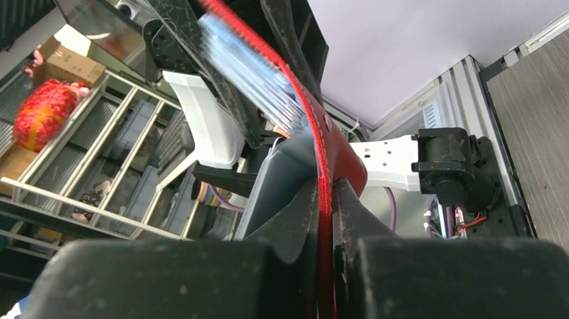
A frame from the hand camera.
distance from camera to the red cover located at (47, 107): 3.15 meters
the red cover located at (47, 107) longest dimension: 0.68 meters
